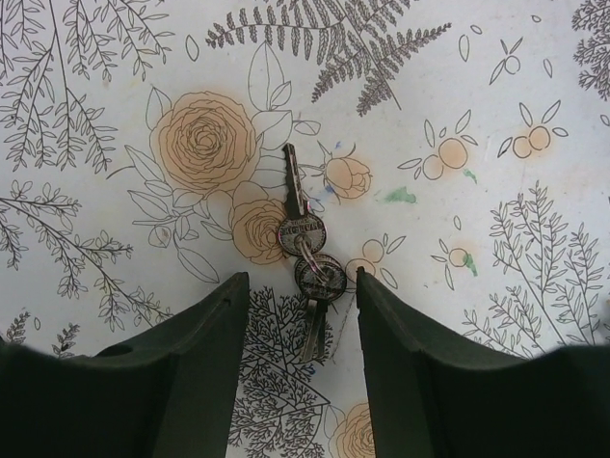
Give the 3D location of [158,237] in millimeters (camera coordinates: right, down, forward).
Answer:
(-59, 3, 151)

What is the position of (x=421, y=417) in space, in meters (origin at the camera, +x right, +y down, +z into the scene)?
(0.021, 0.034, 0.066)

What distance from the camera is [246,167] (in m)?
0.150

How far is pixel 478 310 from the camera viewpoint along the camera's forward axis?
161 mm

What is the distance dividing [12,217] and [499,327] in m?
0.206

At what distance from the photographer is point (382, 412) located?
0.101 meters

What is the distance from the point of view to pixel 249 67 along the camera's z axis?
0.477 feet

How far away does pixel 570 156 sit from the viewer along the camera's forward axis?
0.510 ft

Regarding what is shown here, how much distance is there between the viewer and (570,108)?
153 mm

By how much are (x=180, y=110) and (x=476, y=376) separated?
0.137 m

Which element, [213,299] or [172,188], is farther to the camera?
[172,188]

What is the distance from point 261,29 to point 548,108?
0.391 feet

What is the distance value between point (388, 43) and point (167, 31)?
0.085 metres

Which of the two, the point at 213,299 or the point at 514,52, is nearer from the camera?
the point at 213,299

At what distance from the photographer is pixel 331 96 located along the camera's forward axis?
0.486ft

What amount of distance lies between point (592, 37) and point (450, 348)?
0.495ft

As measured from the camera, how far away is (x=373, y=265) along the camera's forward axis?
0.157 meters

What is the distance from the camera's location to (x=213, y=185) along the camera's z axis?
0.150 meters

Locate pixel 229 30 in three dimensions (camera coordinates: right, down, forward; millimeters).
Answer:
(-29, -75, 143)

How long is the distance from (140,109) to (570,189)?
0.177 m
